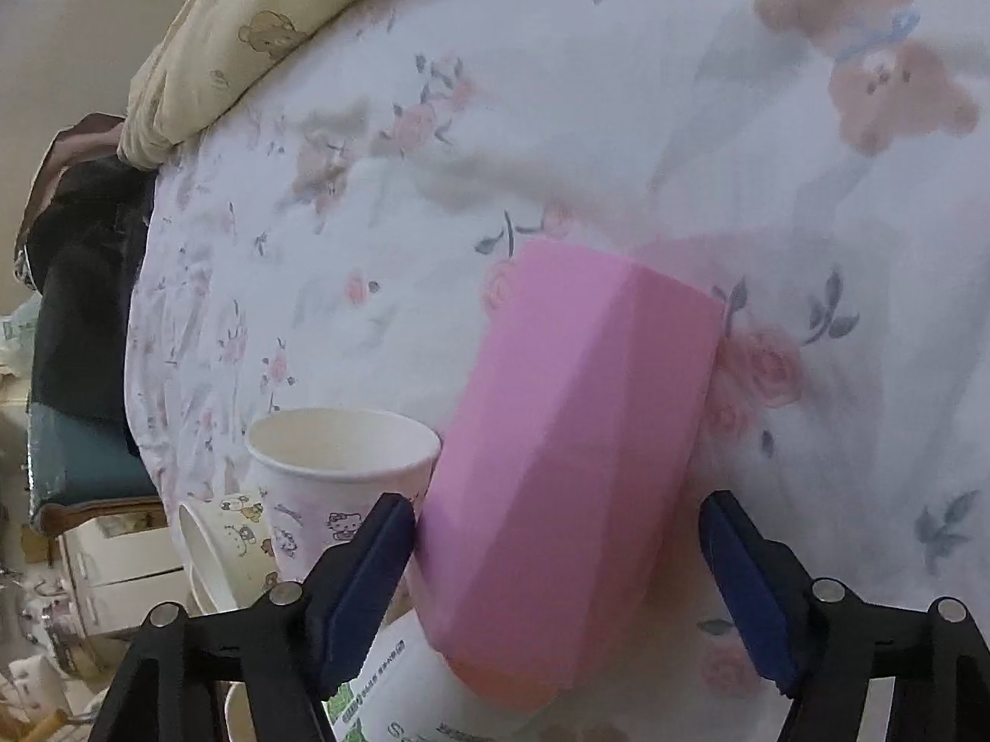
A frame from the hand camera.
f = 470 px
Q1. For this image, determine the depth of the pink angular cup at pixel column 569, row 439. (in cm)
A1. 8.7 centimetres.

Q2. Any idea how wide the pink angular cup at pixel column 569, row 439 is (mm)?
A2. 53 millimetres.

